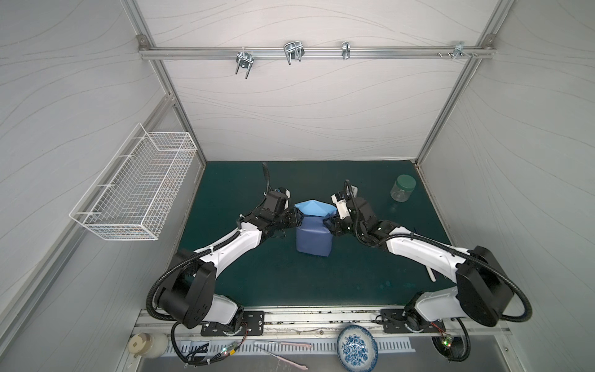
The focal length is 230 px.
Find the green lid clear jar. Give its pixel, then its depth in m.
(402, 190), 1.027 m
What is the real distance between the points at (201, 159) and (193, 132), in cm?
17.2
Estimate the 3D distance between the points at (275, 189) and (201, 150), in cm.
62.5
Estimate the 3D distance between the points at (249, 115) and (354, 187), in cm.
60.0
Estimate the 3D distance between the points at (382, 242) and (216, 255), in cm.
40.2
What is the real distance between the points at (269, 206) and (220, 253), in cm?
22.5
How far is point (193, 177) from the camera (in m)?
1.202
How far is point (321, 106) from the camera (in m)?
1.020
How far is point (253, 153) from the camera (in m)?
1.230
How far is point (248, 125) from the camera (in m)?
1.102
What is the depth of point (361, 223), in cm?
65.9
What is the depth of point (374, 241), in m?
0.624
